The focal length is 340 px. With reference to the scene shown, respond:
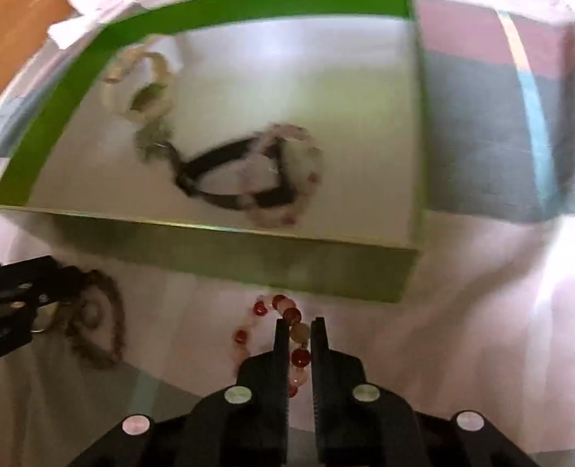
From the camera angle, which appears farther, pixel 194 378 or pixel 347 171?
pixel 347 171

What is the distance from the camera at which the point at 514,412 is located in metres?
0.120

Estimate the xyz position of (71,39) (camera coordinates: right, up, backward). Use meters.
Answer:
(-0.357, 0.320, -0.400)

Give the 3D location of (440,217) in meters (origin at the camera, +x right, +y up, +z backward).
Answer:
(0.084, 0.009, -0.173)

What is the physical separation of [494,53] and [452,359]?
25.5cm

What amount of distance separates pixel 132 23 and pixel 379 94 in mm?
230

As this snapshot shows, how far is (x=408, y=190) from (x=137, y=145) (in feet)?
0.670

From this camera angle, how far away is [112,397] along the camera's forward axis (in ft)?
0.551

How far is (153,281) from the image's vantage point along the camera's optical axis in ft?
0.638

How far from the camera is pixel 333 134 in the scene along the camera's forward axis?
212 millimetres

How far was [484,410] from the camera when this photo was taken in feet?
0.412

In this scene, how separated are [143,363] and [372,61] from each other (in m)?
0.267

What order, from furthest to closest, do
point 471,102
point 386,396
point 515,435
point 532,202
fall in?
point 471,102 → point 532,202 → point 515,435 → point 386,396

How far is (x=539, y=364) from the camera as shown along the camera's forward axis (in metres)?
0.126

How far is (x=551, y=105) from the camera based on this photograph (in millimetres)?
188

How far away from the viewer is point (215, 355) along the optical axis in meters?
0.167

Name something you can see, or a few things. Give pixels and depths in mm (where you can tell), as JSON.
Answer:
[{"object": "green box", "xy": [247, 260], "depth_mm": 141}, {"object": "red bead bracelet", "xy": [301, 357]}]

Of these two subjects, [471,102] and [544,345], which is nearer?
[544,345]
